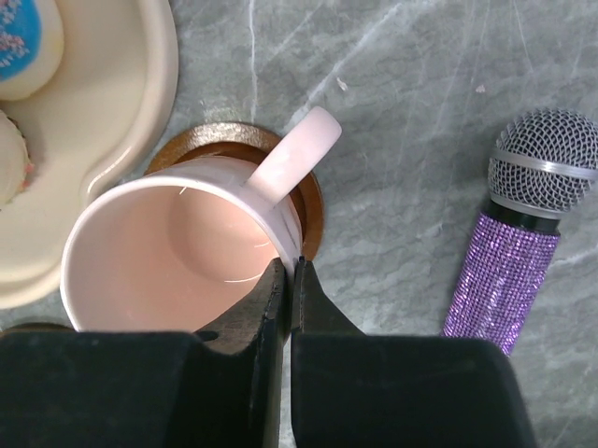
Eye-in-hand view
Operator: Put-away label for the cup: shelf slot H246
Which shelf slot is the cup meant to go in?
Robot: Slot H246
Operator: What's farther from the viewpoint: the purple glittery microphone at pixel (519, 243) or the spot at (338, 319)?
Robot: purple glittery microphone at pixel (519, 243)
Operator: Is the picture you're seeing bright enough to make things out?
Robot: Yes, the light is soft but bright enough to see things clearly.
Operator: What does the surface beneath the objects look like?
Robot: It is a grey, marble-like surface with pale veins.
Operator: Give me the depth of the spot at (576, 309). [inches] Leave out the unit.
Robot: 9.5
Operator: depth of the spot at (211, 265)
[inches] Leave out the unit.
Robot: 8.2
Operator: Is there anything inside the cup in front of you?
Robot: No, the cup looks empty.
